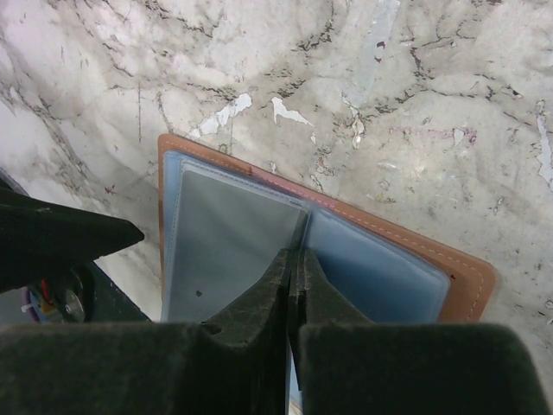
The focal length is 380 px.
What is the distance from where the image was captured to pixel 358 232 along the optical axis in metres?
0.131

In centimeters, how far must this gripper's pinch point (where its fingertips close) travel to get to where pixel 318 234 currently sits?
1.3

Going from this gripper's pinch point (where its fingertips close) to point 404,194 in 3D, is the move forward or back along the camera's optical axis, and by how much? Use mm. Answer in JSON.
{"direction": "back", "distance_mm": 29}

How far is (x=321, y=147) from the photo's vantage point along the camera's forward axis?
13.7 cm

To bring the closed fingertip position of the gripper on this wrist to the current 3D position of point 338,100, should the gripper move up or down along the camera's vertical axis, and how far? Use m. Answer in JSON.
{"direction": "up", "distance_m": 0.056}

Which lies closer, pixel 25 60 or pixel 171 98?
pixel 171 98

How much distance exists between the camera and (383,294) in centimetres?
12.8

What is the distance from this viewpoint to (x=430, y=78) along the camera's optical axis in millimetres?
105

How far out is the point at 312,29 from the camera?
127 millimetres

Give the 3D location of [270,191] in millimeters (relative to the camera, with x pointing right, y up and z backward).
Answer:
(-2, 6, -153)

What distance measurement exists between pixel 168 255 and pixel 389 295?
0.113m

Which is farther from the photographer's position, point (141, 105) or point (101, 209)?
point (101, 209)

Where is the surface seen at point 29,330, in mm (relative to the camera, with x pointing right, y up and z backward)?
(-22, -11, -36)

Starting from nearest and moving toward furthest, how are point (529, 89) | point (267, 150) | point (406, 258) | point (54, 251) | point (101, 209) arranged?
point (529, 89), point (406, 258), point (267, 150), point (54, 251), point (101, 209)

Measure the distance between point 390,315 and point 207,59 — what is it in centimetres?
12.7

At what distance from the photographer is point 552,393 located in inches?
4.09

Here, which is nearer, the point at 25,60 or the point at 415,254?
the point at 415,254

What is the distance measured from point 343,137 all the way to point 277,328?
0.078 metres

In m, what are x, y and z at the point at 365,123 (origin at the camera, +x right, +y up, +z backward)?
(0.030, 0.028, -0.123)

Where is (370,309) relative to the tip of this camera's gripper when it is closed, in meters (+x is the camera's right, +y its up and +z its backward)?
(0.026, -0.018, 0.016)

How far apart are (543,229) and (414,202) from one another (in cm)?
3.7

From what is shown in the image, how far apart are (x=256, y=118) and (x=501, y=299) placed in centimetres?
11.0

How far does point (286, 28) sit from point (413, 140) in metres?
0.061

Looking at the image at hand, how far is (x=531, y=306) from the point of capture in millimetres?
102

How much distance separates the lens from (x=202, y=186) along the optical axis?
16.7 centimetres

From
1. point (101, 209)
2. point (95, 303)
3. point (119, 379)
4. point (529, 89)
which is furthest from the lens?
point (95, 303)

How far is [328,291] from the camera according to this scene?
0.318 feet
